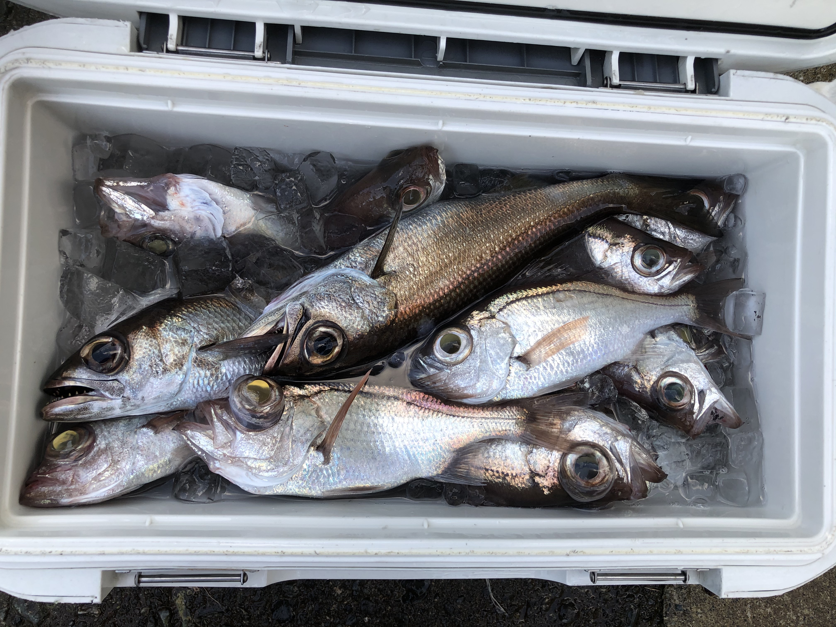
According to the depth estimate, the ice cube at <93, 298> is 39.5cm from the camera.
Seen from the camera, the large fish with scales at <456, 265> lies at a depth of 39.7cm.
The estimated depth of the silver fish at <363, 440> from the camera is 37.8cm.
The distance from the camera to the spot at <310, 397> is 36.5cm.
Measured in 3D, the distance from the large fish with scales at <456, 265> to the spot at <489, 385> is 8.6cm.
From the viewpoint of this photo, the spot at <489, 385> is 38.7cm away.
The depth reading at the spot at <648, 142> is 39.7cm.
